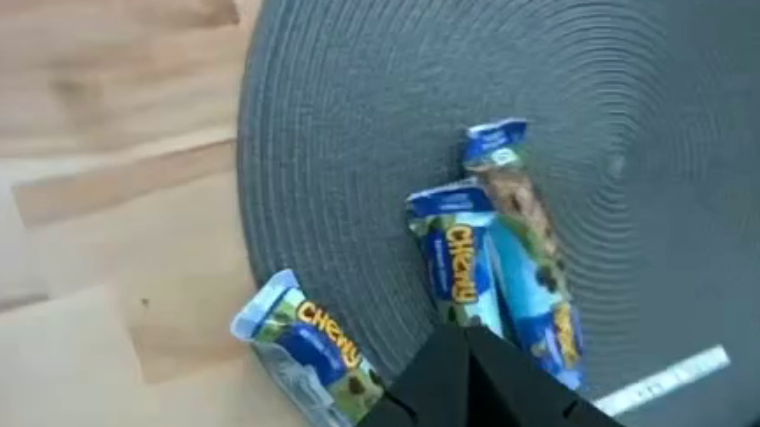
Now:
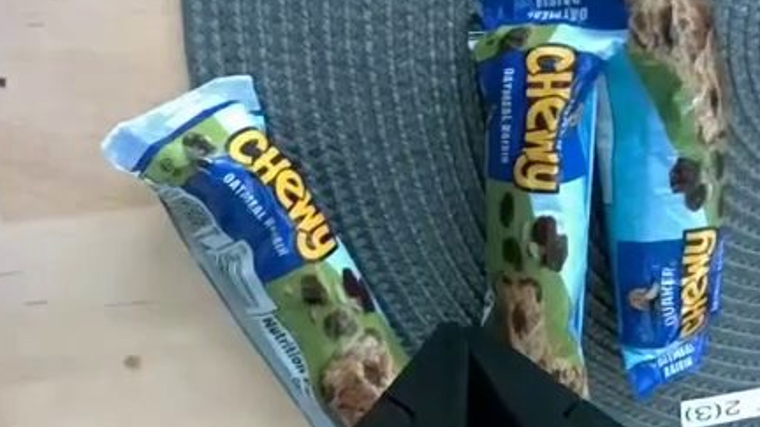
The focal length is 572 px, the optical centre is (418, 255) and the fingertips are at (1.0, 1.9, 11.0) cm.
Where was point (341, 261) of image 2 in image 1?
[366, 365]
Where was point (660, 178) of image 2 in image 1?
[531, 280]
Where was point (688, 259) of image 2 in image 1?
[558, 321]
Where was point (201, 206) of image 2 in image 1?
[283, 350]
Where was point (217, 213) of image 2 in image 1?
[292, 352]
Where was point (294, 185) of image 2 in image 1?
[334, 327]
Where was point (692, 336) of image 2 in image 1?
[573, 367]
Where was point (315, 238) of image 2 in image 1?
[351, 355]
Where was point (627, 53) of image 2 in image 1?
[497, 220]
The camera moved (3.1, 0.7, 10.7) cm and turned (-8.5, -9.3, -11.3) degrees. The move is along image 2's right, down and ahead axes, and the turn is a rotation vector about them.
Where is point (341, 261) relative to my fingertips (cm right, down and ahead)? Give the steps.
Same point in image 1: (366, 365)
Lens distortion: small
Without the rotation = (366, 365) rotated by (8.5, 9.3, 11.3) degrees = (447, 276)
Parallax in x = 447 - 341 = 106 px
Pixels from centre = 447 - 418 = 29 px
Depth = (focal length * move right - pixels from centre * move ahead) / parallax = (572 * 3.1 - 29 * 10.7) / 106 = (1773.2 - 310.3) / 106 = 1462.9 / 106 = 13.8 cm
Right of the camera = (x - centre x) * depth / focal length = (341 - 418) * 13.8 / 572 = -1.9 cm
Down from the camera = (y - centre y) * depth / focal length = (261 - 255) * 13.8 / 572 = 0.1 cm
From the fingertips = (right, down, depth) - fingertips = (-1.9, 0.1, 13.8) - (1.0, 1.9, 11.0) = (-2.9, -1.8, 2.8) cm
If I closed now, would that point be between the fingertips? no
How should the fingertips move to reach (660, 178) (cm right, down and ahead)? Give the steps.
Same point in image 1: (531, 280)
Lens distortion: small
Without the rotation = (531, 280) rotated by (8.5, 9.3, 11.3) degrees = (632, 227)
Parallax in y = 227 - 178 = 49 px
Pixels from centre = 227 - 255 = -28 px
Depth = (focal length * move down - pixels from centre * move ahead) / parallax = (572 * 0.7 - (-28) * 10.7) / 49 = (400.4 - (-299.6)) / 49 = 700 / 49 = 14.3 cm
Right of the camera = (x - centre x) * depth / focal length = (660 - 418) * 14.3 / 572 = 6.1 cm
Down from the camera = (y - centre y) * depth / focal length = (178 - 255) * 14.3 / 572 = -1.9 cm
From the fingertips = (right, down, depth) - fingertips = (6.1, -1.9, 14.3) - (1.0, 1.9, 11.0) = (5.1, -3.8, 3.3) cm
If I closed now, would that point be between the fingertips? no
